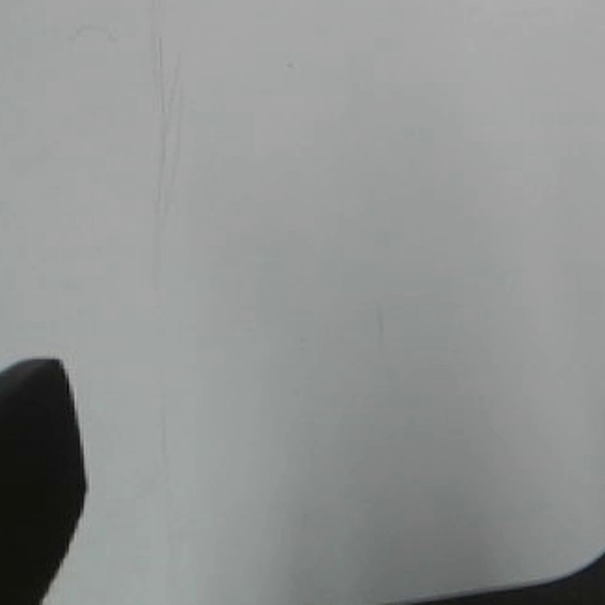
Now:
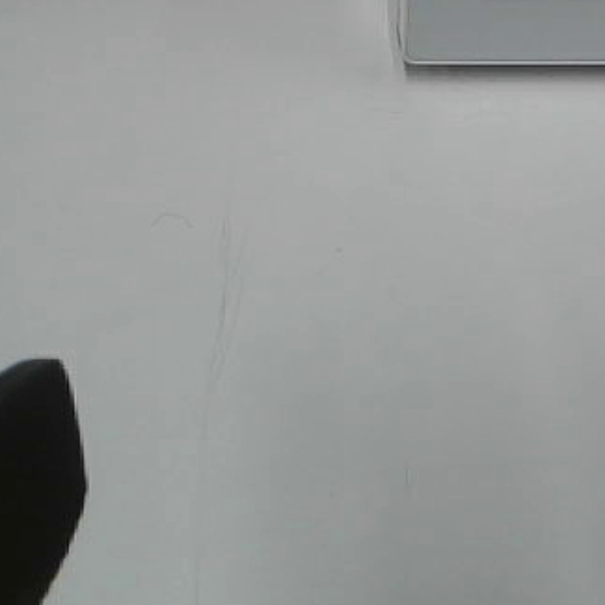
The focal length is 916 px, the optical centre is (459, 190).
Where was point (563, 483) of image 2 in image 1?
[546, 311]
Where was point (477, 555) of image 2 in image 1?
[460, 389]
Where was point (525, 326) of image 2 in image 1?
[503, 143]
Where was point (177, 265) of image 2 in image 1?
[108, 86]
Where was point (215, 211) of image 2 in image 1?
[143, 20]
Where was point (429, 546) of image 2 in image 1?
[410, 383]
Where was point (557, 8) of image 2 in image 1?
out of view
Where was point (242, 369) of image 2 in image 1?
[195, 204]
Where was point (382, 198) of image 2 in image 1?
out of view
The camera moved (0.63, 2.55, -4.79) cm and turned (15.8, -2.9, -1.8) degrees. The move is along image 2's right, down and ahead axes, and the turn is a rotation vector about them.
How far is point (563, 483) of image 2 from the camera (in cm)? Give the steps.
Same point in image 1: (546, 311)
Lens distortion: small
Without the rotation = (546, 311) rotated by (-15.8, 2.9, 1.8) degrees = (594, 591)
Shift in y = 591 - 483 = 108 px
Pixels from centre = 591 - 190 = 401 px
Depth = (focal length * move down - pixels from centre * move ahead) / shift = (916 * 2.55 - 401 * (-4.79)) / 108 = (2335.8 - (-1920.79)) / 108 = 4256.59 / 108 = 39.4 cm
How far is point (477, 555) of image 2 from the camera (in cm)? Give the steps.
Same point in image 1: (460, 389)
Lens distortion: small
Without the rotation = (460, 389) rotated by (-15.8, 2.9, 1.8) degrees = (498, 679)
Shift in y = 679 - 555 = 124 px
Pixels from centre = 679 - 190 = 489 px
Depth = (focal length * move down - pixels from centre * move ahead) / shift = (916 * 2.55 - 489 * (-4.79)) / 124 = (2335.8 - (-2342.31)) / 124 = 4678.11 / 124 = 37.7 cm
